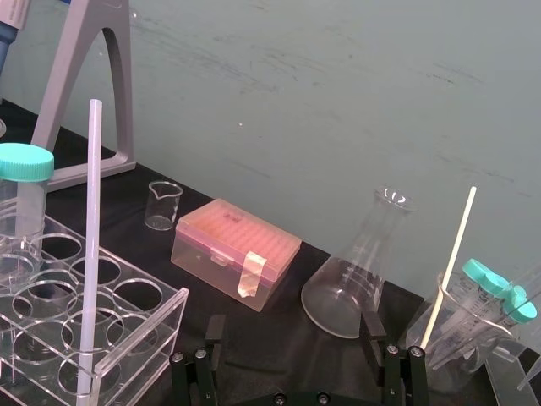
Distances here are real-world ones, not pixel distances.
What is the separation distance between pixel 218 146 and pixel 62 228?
0.561 meters

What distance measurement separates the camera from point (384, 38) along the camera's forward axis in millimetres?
601

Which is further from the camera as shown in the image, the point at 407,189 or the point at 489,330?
the point at 407,189

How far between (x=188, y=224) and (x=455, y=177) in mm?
528

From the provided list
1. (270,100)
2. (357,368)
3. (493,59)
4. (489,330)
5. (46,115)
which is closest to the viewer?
(489,330)

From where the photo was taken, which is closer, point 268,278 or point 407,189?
point 268,278

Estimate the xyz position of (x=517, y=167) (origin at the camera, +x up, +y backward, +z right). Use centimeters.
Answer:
(7.2, -59.0, 43.6)

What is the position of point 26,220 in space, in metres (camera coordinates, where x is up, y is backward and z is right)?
(-0.008, -0.224, -0.168)

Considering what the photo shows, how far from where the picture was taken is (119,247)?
356mm

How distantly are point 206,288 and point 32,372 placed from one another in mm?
164

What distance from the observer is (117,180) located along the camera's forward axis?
476mm

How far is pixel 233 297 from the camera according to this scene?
34.2 centimetres

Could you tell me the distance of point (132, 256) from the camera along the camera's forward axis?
350 mm

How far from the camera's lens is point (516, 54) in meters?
0.543

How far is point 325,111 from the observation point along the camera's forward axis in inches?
26.60

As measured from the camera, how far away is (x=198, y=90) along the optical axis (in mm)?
756

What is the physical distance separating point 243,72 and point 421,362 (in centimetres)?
68.0

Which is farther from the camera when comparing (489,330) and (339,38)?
(339,38)

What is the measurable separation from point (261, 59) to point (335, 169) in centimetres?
27.5

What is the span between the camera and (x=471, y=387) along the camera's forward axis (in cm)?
34.0

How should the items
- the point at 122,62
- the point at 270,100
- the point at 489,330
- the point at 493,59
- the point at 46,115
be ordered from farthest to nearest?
the point at 270,100, the point at 493,59, the point at 122,62, the point at 46,115, the point at 489,330

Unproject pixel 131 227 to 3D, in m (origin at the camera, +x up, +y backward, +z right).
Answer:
(-0.022, -0.393, -0.168)

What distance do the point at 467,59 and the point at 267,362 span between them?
0.588 meters
